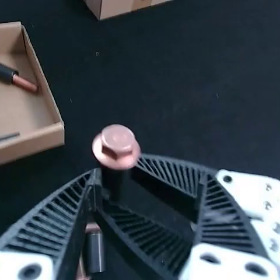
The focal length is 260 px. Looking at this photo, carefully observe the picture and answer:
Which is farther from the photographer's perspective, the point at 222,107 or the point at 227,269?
the point at 222,107

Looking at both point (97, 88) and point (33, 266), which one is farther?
point (97, 88)

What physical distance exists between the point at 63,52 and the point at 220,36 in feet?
0.879

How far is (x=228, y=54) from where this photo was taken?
0.441 m

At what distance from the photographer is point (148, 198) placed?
0.292 m

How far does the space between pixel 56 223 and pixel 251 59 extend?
0.451 m

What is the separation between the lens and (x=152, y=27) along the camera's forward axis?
16.49 inches

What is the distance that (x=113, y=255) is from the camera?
0.257m

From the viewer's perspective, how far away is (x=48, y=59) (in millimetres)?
334

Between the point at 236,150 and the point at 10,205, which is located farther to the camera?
the point at 236,150

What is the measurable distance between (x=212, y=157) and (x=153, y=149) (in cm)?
7.9

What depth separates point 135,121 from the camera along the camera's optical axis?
0.331 metres

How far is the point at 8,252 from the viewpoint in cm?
7.1

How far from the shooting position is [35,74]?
0.312 meters

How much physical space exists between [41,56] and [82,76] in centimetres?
5.9

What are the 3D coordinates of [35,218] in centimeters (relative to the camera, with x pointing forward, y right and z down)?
(8.7, -3.5, 2.6)

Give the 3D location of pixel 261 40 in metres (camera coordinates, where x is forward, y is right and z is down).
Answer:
(0.484, 0.215, -0.177)
